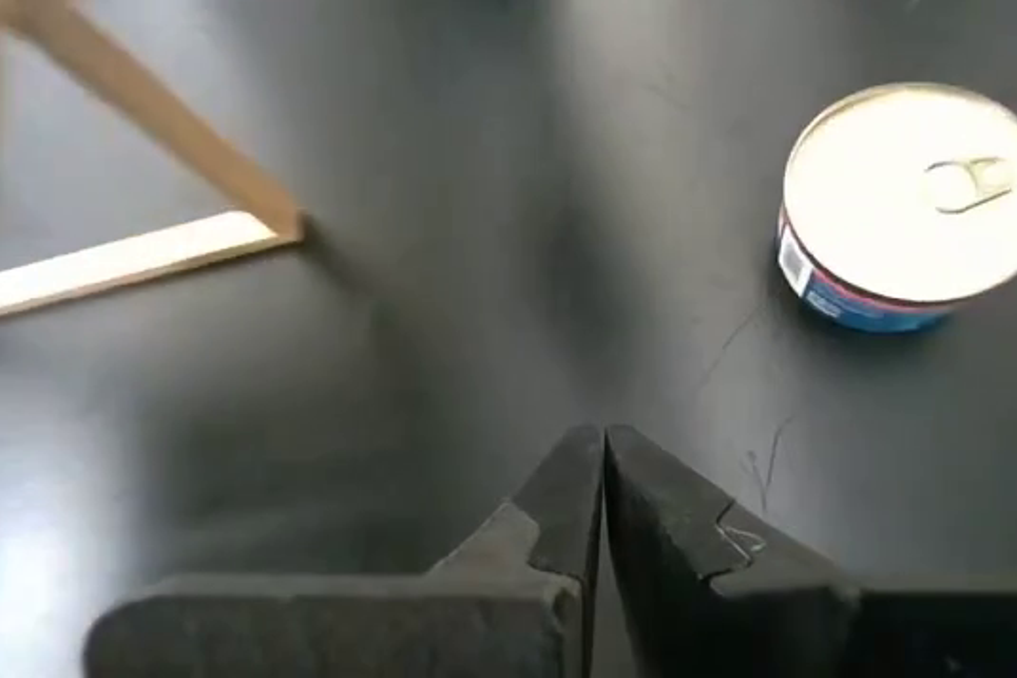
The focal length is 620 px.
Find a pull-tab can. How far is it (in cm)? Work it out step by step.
Location: (917, 200)
Edges: (918, 84), (918, 329)
Apparent size = 329 - 84 = 245 px
Physical size ≈ 8.9 cm
Depth = focal length * physical size / apparent size = 620 * 8.9 / 245 = 22.5 cm
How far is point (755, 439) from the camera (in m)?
0.235
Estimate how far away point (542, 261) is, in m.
0.277
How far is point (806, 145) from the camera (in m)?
0.224
